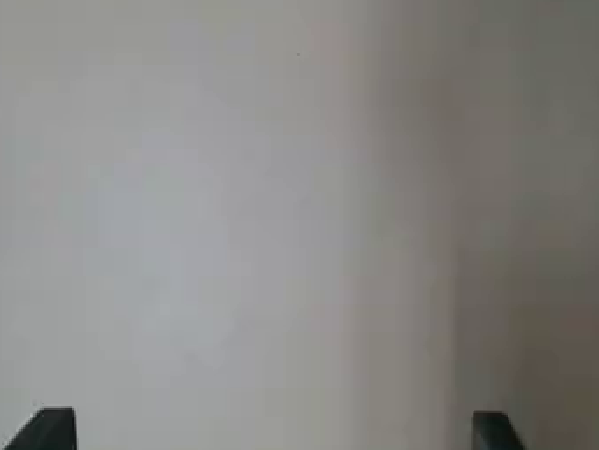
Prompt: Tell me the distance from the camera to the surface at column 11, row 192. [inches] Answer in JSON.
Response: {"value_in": 23.2}

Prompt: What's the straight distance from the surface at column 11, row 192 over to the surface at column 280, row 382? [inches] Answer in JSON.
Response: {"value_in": 11.4}

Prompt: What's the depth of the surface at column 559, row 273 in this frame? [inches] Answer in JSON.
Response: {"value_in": 23.6}

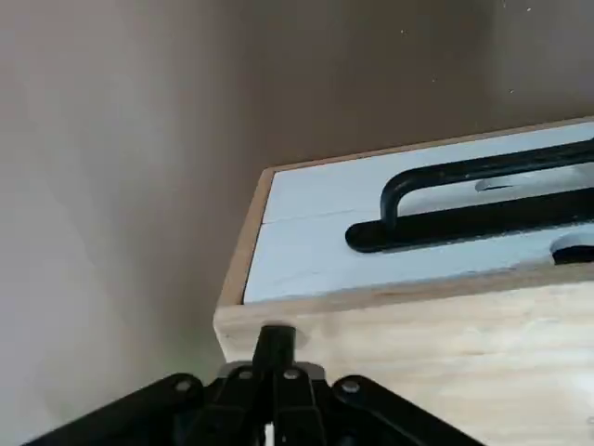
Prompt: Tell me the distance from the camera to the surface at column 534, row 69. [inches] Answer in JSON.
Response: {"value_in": 11.5}

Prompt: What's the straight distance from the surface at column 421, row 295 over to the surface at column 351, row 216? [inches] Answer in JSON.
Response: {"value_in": 3.3}

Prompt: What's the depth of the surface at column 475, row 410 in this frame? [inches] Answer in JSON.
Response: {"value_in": 7.2}

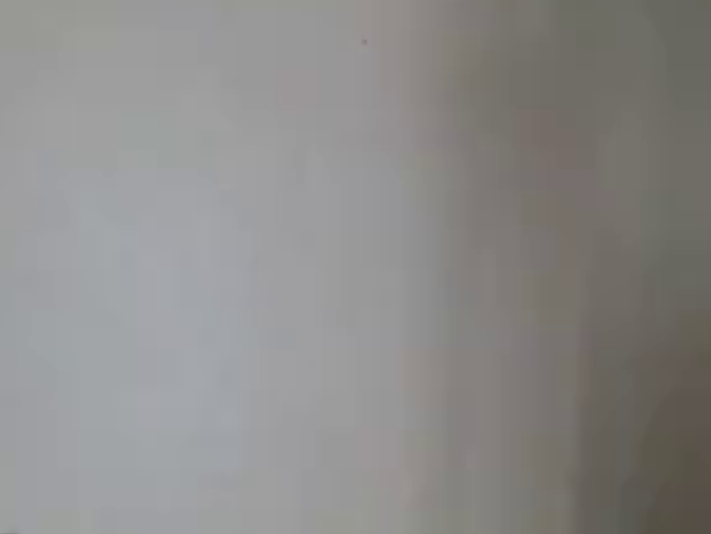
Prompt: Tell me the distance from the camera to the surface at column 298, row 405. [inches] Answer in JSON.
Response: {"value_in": 24.1}

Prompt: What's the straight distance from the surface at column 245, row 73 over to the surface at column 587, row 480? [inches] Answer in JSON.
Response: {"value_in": 13.1}

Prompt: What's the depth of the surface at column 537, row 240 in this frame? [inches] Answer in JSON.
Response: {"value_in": 23.3}

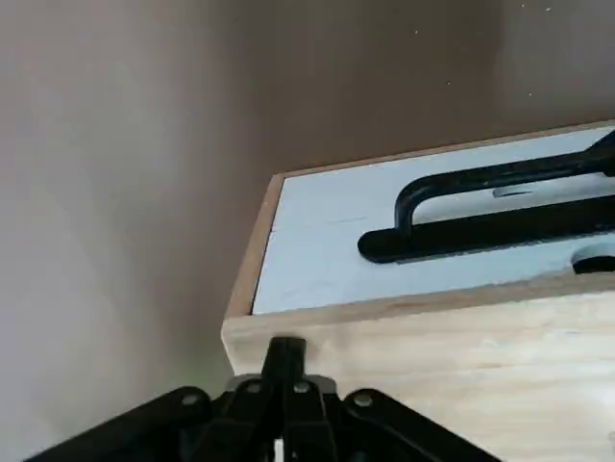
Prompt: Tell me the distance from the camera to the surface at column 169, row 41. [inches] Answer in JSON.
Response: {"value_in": 11.4}

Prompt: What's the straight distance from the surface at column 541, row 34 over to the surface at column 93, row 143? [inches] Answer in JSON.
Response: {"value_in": 14.9}

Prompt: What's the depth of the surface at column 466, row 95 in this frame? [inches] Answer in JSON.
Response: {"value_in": 11.9}

